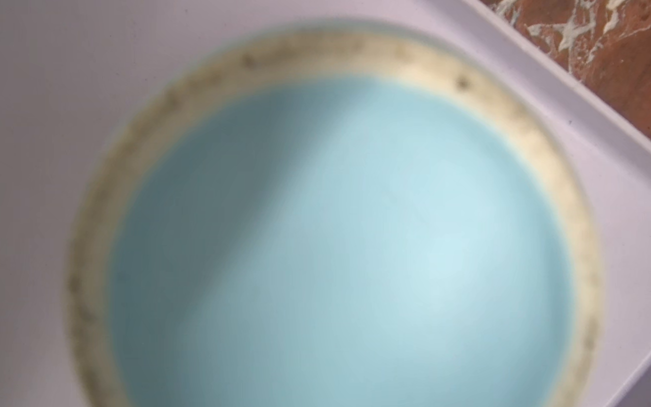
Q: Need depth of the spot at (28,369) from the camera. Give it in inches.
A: 6.0
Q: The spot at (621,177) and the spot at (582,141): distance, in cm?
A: 2.3
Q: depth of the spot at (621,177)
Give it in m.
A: 0.136
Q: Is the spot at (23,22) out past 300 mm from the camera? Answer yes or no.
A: no
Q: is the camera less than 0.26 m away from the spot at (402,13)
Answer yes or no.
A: yes
